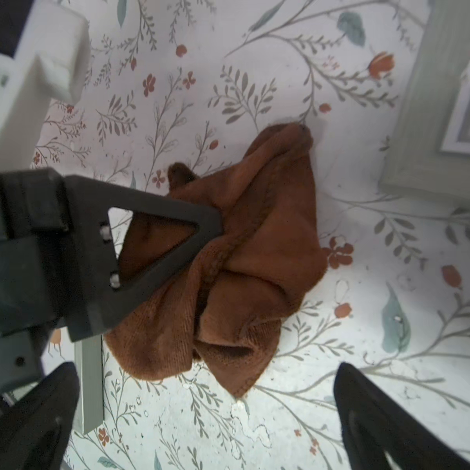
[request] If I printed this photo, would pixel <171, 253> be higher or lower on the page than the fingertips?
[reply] higher
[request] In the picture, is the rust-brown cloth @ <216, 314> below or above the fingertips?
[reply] above
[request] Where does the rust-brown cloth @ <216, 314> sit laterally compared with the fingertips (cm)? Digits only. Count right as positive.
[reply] +0.4
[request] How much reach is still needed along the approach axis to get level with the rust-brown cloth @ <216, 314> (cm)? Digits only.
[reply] 3.1
